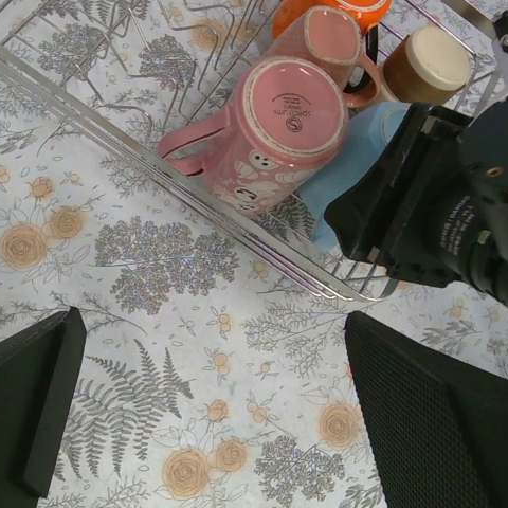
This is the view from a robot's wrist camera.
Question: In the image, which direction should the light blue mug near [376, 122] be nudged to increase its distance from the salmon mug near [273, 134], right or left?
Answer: right

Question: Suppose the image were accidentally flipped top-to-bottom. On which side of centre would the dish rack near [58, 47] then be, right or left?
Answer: left

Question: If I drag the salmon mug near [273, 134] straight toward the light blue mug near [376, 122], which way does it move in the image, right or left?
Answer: right

